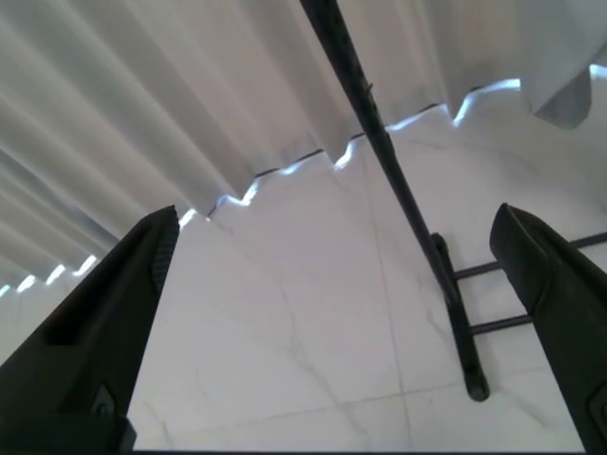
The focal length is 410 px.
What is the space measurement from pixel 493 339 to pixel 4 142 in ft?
4.865

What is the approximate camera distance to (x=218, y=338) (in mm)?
1177

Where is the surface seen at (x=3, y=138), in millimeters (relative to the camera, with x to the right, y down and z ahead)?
(-938, -279, 1260)

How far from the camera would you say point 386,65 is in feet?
4.027

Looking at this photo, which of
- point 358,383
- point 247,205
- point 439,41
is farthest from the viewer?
point 247,205

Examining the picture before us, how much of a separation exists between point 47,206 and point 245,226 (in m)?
0.720

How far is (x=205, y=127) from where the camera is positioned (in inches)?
52.92

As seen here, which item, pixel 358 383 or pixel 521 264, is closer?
pixel 521 264

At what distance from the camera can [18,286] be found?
6.026 feet

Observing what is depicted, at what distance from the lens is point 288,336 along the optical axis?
107.0cm

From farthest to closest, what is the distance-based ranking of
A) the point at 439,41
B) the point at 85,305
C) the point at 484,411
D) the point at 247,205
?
the point at 247,205 → the point at 439,41 → the point at 484,411 → the point at 85,305

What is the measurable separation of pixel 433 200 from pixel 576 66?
2.006 feet

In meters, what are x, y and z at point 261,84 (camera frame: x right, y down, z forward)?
(-0.130, -0.437, 1.246)

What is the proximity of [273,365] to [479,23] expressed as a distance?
3.553 feet

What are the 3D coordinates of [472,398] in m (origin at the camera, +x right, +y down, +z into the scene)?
(0.327, 0.333, 0.790)

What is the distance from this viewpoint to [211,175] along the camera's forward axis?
4.761ft

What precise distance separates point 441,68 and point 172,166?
0.913 metres

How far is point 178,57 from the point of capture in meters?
1.184

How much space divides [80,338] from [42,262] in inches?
75.47

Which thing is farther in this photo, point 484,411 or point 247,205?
point 247,205

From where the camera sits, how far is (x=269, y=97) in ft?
4.222

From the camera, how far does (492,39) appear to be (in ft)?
3.807
